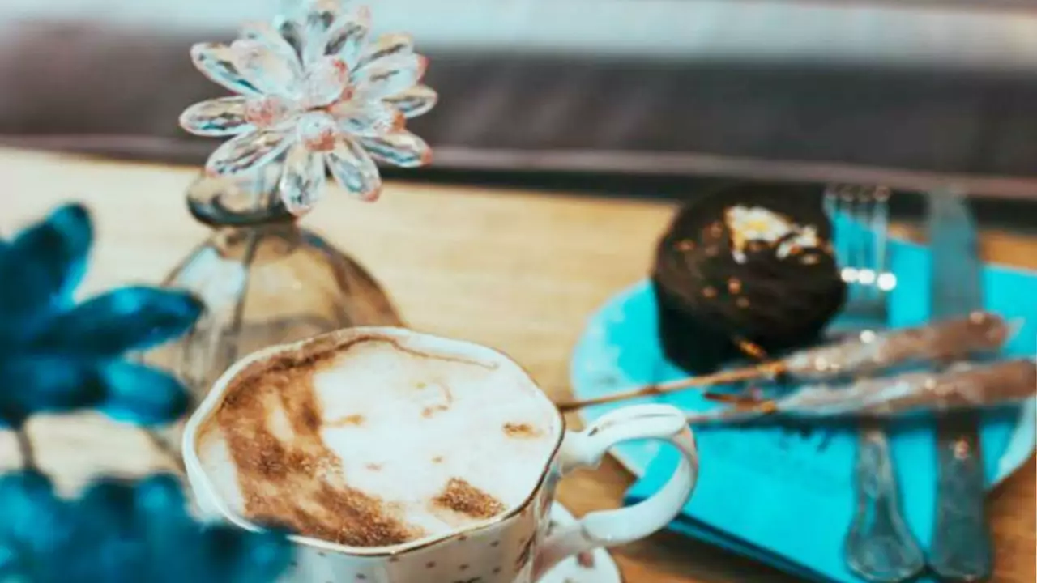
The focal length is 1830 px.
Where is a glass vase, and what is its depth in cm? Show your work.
Position in the image: (259, 284)
Edges: (154, 436), (309, 231)
Apparent size = sqrt((309 - 154)**2 + (436 - 231)**2) = 257 px
Real size ~ 8.2 cm
Distance from the camera = focal length * real size / apparent size = 1830 * 8.2 / 257 = 58.4 cm
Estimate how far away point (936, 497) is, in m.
0.562
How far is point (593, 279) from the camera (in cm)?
69.1
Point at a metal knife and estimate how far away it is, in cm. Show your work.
Position in the image: (956, 431)
Edges: (950, 191), (962, 580)
Apparent size = sqrt((962 - 950)**2 + (580 - 191)**2) = 389 px
Real size ~ 12.3 cm
Distance from the camera = focal length * real size / apparent size = 1830 * 12.3 / 389 = 57.9 cm
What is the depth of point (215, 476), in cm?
45.8
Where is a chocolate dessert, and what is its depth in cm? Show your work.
Position in the image: (744, 274)
Edges: (663, 346), (823, 189)
Apparent size = sqrt((823 - 663)**2 + (346 - 189)**2) = 224 px
Real size ~ 7.6 cm
Distance from the camera = focal length * real size / apparent size = 1830 * 7.6 / 224 = 62.1 cm
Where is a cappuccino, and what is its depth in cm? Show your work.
Position in the image: (377, 437)
Edges: (194, 446), (561, 431)
Apparent size = sqrt((561 - 194)**2 + (446 - 431)**2) = 367 px
Real size ~ 9.6 cm
Distance from the camera = focal length * real size / apparent size = 1830 * 9.6 / 367 = 47.9 cm
